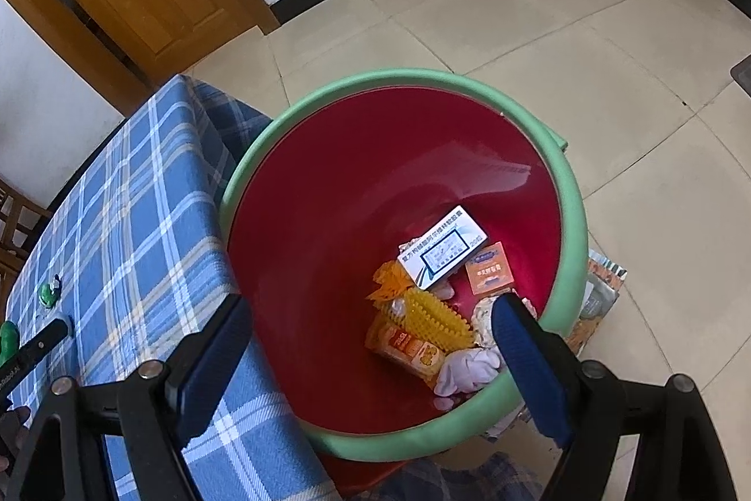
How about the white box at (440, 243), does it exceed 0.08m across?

No.

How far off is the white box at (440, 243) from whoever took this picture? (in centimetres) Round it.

Around 36cm.

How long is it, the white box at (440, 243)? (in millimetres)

Around 89mm.

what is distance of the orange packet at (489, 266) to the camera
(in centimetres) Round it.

Around 35cm.

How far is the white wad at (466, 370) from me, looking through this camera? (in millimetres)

Around 307mm.

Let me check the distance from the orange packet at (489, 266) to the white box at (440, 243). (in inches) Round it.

Around 2in.

